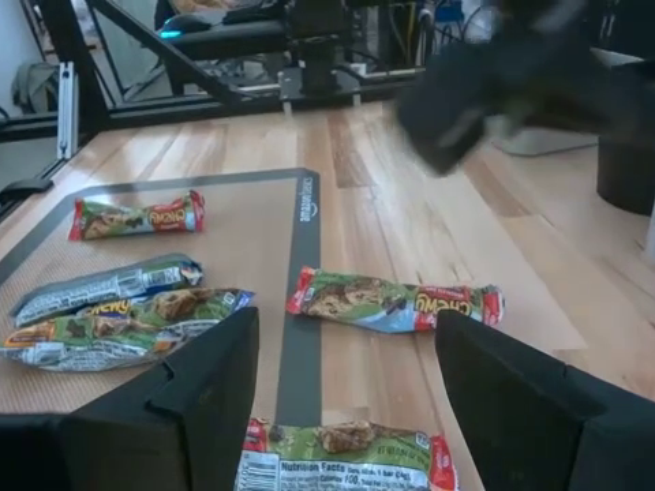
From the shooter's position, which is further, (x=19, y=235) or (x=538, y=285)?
(x=19, y=235)

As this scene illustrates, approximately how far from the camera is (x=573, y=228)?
1.222 feet

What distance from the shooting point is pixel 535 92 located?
0.524 feet

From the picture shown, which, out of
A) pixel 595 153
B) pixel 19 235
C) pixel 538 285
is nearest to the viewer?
pixel 538 285

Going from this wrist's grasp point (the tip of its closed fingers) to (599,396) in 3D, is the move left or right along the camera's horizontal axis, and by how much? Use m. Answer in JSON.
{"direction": "right", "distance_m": 0.034}

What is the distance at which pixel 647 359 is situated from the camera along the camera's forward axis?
259mm

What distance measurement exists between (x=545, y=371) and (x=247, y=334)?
0.176ft

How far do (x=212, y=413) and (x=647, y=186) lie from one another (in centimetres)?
40.6

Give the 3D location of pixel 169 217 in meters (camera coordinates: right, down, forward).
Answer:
(-0.146, -0.026, 0.404)

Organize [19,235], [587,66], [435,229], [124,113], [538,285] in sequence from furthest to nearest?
[124,113] > [19,235] > [435,229] > [538,285] > [587,66]

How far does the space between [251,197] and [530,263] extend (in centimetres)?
26.9

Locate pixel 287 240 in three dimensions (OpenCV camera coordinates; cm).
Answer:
(-3.6, -0.4, 38.7)

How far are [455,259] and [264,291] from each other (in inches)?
5.86

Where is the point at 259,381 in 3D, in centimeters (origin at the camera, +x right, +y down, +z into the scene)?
(-4.0, 8.1, 26.1)

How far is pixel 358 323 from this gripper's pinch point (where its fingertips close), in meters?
0.181

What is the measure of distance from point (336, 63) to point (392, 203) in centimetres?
35.9

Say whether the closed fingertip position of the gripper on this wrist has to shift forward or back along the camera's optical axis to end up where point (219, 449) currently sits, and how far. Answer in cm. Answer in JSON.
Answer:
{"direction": "back", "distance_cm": 3.6}

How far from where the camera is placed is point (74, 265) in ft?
1.238

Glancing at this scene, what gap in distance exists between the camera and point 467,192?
0.435 metres

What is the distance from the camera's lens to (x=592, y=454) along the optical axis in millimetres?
58

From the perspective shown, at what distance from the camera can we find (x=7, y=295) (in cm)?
34.8

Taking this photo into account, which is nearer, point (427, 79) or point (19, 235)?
point (427, 79)

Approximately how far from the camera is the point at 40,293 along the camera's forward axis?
30.6 cm

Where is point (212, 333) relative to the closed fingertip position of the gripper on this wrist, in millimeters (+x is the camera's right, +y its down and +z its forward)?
(-28, -2, -23)

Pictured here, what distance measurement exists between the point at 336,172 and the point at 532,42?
34.1 centimetres

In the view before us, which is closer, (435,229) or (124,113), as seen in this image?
(435,229)

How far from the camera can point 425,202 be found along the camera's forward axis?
426 millimetres
